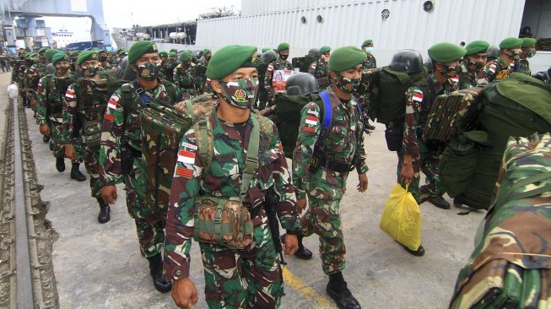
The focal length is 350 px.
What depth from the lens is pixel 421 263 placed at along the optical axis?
349 cm

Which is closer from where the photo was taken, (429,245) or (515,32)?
(429,245)

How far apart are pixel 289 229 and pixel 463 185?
1229mm

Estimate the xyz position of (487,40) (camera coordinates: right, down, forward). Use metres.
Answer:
(5.50, -2.97, 9.15)

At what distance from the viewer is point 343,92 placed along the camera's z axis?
2.85 meters

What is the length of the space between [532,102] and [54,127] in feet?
22.6

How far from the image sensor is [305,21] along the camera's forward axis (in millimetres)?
14219

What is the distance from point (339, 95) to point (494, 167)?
3.98ft

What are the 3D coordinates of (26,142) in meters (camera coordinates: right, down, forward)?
(-5.97, -0.29, 8.45)

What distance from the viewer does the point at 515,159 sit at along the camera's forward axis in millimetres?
1259

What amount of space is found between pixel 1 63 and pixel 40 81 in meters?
31.5

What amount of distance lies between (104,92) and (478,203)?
4.17m

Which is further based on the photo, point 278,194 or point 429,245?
point 429,245

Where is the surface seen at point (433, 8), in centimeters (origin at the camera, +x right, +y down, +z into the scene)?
(451, -416, 1006)

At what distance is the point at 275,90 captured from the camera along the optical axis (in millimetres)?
7465

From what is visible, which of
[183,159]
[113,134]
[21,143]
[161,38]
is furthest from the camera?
[161,38]

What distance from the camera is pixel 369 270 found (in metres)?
3.37

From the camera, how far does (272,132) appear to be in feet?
7.32

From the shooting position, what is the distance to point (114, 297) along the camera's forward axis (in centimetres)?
305

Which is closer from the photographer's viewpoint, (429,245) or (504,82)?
(504,82)

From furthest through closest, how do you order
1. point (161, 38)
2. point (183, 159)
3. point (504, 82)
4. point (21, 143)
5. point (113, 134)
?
1. point (161, 38)
2. point (21, 143)
3. point (113, 134)
4. point (504, 82)
5. point (183, 159)

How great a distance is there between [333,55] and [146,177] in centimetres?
178

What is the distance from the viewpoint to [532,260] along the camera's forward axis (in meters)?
0.84
